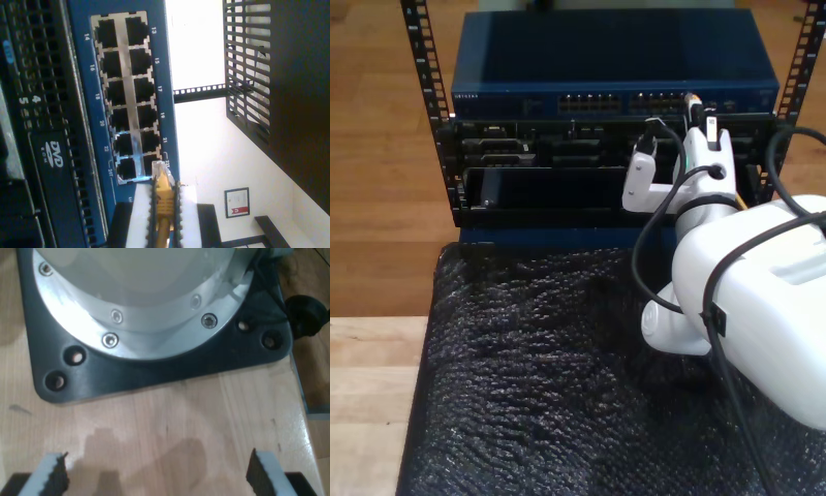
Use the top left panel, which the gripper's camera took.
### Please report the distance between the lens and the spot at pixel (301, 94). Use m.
I'd say 0.326 m.

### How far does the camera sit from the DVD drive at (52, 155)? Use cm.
Depth: 15.0 cm.

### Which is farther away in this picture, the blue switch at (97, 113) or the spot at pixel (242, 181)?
Farther: the spot at pixel (242, 181)

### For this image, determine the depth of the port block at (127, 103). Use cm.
That's 16.0 cm.

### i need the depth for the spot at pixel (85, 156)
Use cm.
Estimated at 15.4 cm.

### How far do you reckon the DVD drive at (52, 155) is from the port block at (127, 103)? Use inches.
Approximately 1.7 in.

